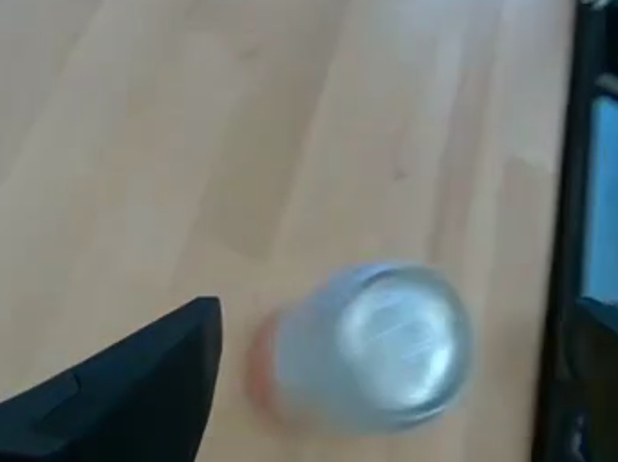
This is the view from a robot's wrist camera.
the canned beverage seen at x=367, y=349 width across:
60 mm
distance from camera to the canned beverage seen at x=367, y=349:
203 mm
